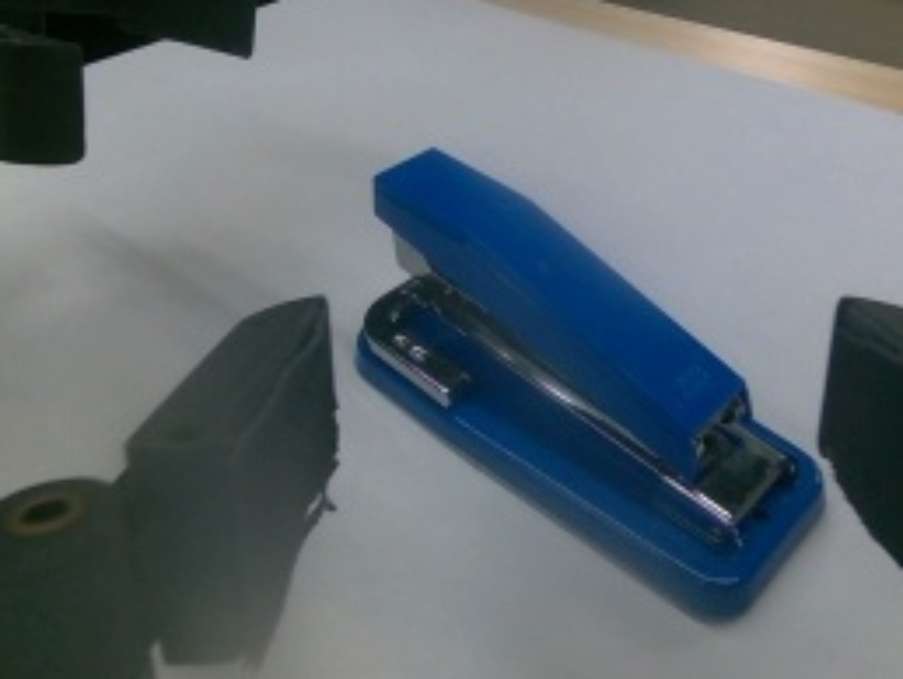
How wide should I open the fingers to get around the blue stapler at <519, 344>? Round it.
roughly 6 centimeters
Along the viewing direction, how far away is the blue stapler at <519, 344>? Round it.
roughly 20 centimeters
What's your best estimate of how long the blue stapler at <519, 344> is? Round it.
roughly 13 centimeters
